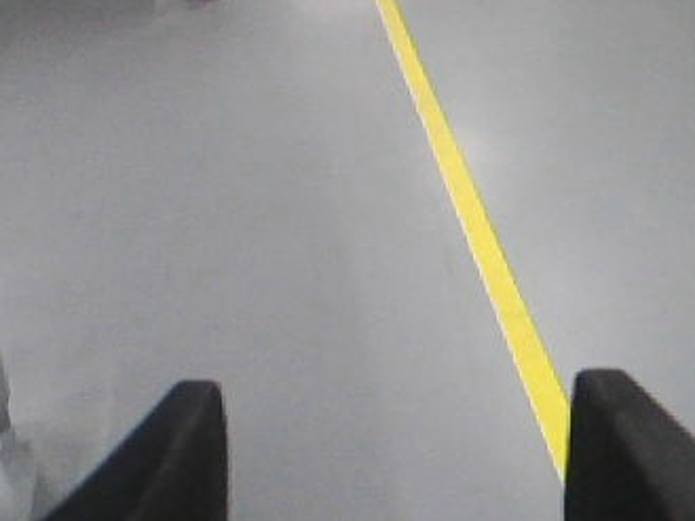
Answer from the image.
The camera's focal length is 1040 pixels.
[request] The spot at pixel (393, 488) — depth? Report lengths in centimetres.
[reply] 145.2
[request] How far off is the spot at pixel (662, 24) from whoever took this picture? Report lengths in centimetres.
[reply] 272.4
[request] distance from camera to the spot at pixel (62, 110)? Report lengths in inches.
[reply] 96.8
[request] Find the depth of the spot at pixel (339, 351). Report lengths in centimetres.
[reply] 169.4
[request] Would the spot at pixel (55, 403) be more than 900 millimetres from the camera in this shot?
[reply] yes
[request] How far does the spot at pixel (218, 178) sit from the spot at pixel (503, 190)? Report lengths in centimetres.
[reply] 58.7
